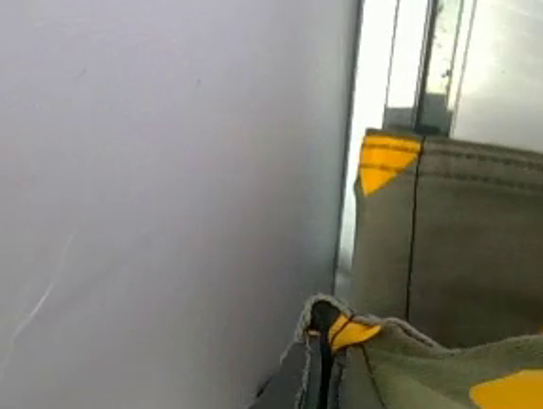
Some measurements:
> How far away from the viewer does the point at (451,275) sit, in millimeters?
214 mm
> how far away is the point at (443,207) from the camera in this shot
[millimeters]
210 mm
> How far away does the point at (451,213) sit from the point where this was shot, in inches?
8.2 in
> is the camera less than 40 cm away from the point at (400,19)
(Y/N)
Y
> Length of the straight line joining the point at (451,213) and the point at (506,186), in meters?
0.017 m
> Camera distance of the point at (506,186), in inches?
7.9 in
